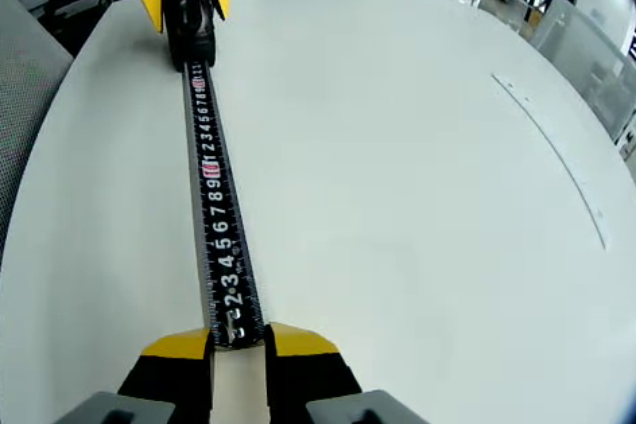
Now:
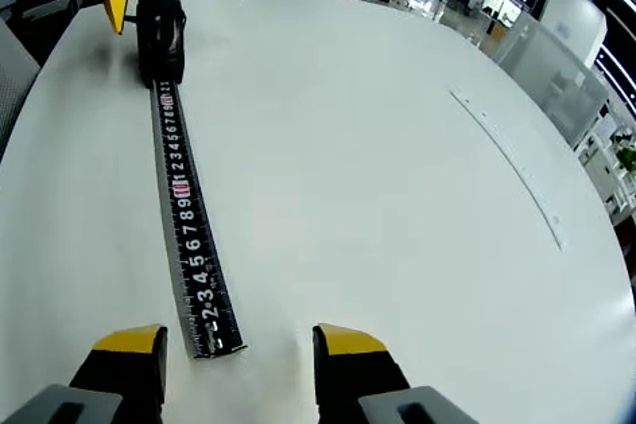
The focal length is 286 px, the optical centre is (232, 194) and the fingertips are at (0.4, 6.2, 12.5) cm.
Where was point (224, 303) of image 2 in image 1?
[249, 289]
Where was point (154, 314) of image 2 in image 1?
[177, 299]
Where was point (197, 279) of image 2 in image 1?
[222, 262]
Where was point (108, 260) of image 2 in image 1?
[134, 241]
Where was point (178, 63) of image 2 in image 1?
[209, 46]
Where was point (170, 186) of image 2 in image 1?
[200, 165]
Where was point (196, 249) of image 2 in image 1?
[223, 231]
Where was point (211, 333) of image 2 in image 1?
[232, 320]
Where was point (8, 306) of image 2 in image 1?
[34, 286]
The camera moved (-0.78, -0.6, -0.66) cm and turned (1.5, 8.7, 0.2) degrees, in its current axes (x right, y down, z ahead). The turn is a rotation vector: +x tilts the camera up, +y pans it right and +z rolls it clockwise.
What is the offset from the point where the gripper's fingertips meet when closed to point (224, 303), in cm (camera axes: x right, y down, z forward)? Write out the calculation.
Match in image 1: (249, 289)
Lens distortion: small
Corrected for the turn = (249, 289) rotated by (-1.5, -8.7, -0.2) degrees = (206, 298)
Disparity in x = 206 − 224 = -18 px
Pixels from centre = 206 − 232 = -26 px
Depth = (focal length × move right − pixels from centre × move ahead) / disparity = (286 × (-0.78) − (-26) × (-0.66)) / (-18) = (-223.08 − 17.16) / (-18) = -240.24 / (-18) = 13.3 cm
Right of the camera ≈ -0.4 cm
Down from the camera ≈ 5.4 cm
From the fingertips = (right, down, depth) − fingertips = (-0.4, 5.4, 13.3) − (0.4, 6.2, 12.5) = (-0.8, -0.8, 0.8) cm
If I closed now, would that point be between the fingertips? maybe
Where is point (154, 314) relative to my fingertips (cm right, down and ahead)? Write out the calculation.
Match in image 1: (177, 299)
Lens distortion: too large to triangulate
Estimated depth ≈ 14.3 cm
Right of the camera ≈ -4.3 cm
Down from the camera ≈ 6.6 cm
From the fingertips = (right, down, depth) − fingertips = (-4.3, 6.6, 14.3) − (0.4, 6.2, 12.5) = (-4.7, 0.4, 1.8) cm
If I closed now, would that point be between the fingertips? no
